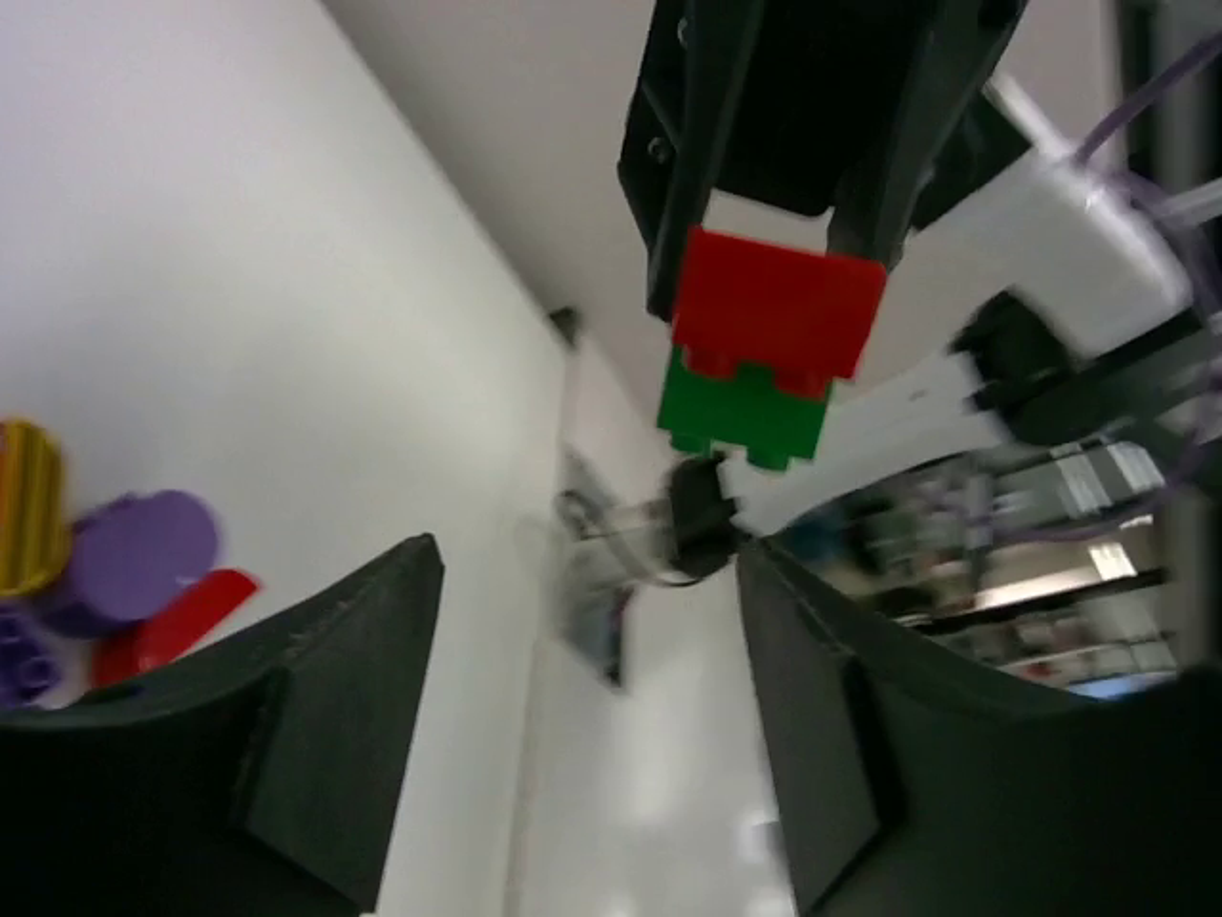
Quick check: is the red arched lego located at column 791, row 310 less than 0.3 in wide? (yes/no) No.
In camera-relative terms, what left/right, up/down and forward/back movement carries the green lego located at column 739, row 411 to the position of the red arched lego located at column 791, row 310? Right: 0.2 in, up: 0.6 in, back: 0.7 in.
